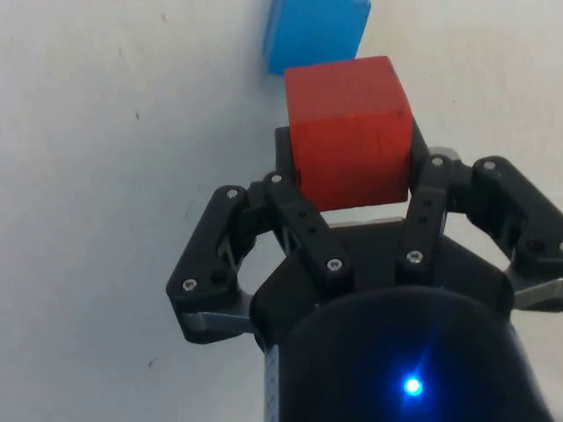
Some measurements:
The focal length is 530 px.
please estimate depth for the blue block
29.6 cm.
